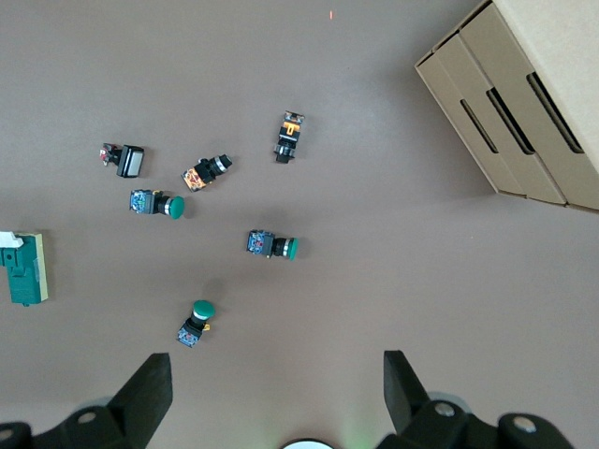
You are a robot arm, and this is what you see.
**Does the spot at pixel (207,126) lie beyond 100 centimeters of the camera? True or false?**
false

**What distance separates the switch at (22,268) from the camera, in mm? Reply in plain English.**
The z-distance from the camera to the switch at (22,268) is 597 millimeters.

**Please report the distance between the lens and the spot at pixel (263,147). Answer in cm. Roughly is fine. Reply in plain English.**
The spot at pixel (263,147) lies at roughly 58 centimeters from the camera.

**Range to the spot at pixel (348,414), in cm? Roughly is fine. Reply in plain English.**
Looking through the camera, the spot at pixel (348,414) is about 67 centimeters away.

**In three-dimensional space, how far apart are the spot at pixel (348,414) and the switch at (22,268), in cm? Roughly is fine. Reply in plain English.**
Going straight from the spot at pixel (348,414) to the switch at (22,268) covers 62 centimeters.

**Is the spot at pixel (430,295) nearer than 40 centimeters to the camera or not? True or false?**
false

